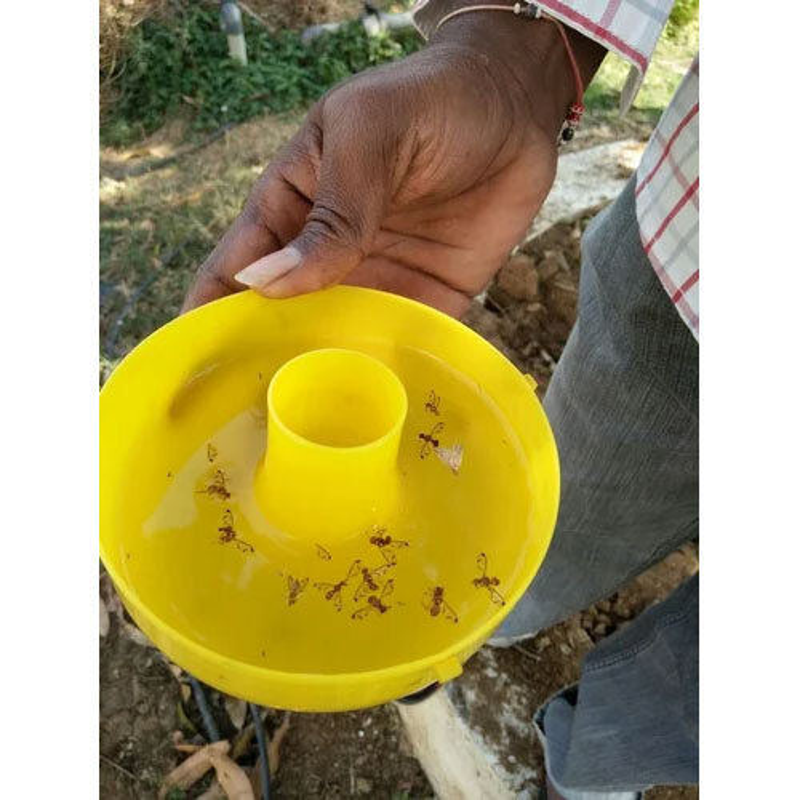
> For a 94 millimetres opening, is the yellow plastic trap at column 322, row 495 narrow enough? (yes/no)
No.
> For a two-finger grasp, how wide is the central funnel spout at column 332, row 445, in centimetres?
3.4 centimetres.
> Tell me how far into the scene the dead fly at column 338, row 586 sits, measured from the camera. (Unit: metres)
0.333 metres.
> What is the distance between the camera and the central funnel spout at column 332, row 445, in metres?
0.348 metres.
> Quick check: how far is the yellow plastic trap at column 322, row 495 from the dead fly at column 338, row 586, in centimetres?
2.5 centimetres.
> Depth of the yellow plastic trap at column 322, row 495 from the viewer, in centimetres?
33.1 centimetres.
